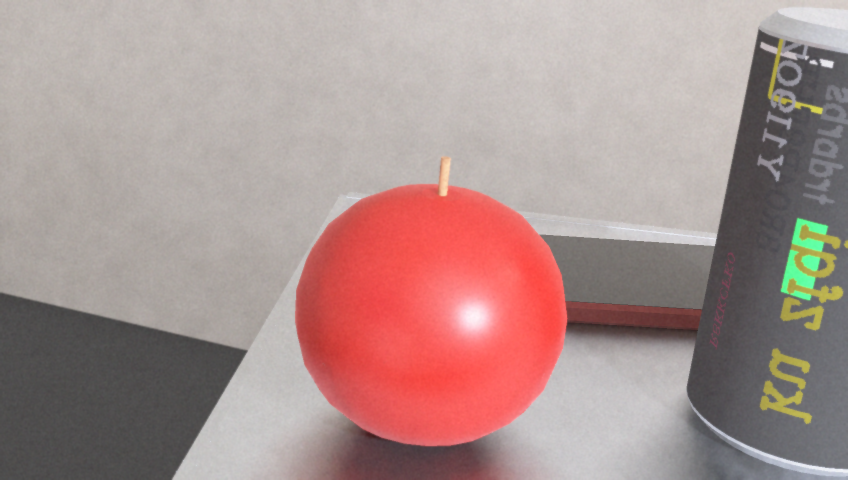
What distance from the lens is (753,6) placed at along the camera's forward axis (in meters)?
2.374

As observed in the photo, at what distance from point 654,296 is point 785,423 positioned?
103 mm

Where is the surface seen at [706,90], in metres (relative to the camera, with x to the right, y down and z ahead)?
(0.693, -0.367, 2.466)

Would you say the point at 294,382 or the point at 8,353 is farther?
the point at 8,353

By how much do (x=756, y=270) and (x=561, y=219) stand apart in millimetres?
203

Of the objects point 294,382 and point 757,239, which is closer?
point 757,239

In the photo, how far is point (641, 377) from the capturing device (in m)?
0.330

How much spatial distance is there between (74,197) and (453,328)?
10.221ft

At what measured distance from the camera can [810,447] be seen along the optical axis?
277 mm

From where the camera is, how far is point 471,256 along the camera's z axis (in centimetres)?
24.9

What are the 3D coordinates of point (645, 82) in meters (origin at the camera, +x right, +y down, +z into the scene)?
(0.552, -0.393, 2.505)

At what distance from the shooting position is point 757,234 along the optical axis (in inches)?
10.72

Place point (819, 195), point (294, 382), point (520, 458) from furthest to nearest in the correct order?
point (294, 382) → point (520, 458) → point (819, 195)

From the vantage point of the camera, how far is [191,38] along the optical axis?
9.366 ft

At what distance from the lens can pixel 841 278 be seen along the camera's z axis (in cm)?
26.0

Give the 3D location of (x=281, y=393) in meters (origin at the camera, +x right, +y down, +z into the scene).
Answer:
(-0.043, 0.046, 0.300)

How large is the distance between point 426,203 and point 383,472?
72 mm

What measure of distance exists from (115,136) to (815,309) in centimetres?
297.6

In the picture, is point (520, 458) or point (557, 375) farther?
point (557, 375)

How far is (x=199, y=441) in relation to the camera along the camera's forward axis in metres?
0.272

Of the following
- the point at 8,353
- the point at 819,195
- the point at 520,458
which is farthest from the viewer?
the point at 8,353

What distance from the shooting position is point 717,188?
2.532 meters

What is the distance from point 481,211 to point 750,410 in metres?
0.097
